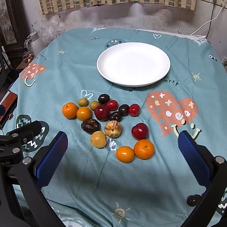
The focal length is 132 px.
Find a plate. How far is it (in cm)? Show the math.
Position in the image: (133, 63)
Edge pixels: (96, 64), (170, 64)
Size in the image = 170 - 96 = 74 px
Actual size ≈ 25.5 cm
Distance from the camera = focal length · actual size / size in the image = 132 · 25.5 / 74 = 45.5 cm
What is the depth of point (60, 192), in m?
0.209
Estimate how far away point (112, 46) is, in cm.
51.4
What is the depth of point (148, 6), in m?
0.920
